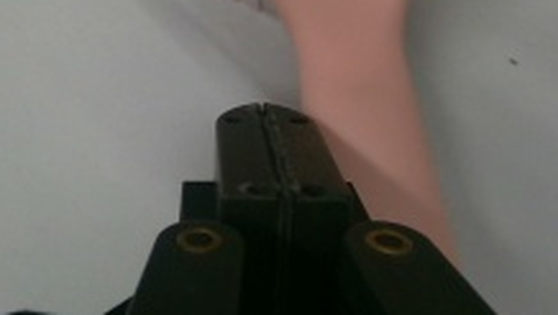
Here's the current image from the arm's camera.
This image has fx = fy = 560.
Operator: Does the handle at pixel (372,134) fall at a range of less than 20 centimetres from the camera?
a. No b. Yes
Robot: b. Yes
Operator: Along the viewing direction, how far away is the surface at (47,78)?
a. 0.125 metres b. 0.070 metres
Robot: a. 0.125 metres
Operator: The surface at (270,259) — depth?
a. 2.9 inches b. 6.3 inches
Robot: a. 2.9 inches
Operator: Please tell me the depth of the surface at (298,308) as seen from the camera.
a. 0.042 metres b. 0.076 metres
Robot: b. 0.076 metres
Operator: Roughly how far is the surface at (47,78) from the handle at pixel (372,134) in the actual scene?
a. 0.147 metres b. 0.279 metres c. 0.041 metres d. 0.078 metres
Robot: d. 0.078 metres
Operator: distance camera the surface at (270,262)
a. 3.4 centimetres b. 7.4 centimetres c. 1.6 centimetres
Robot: b. 7.4 centimetres
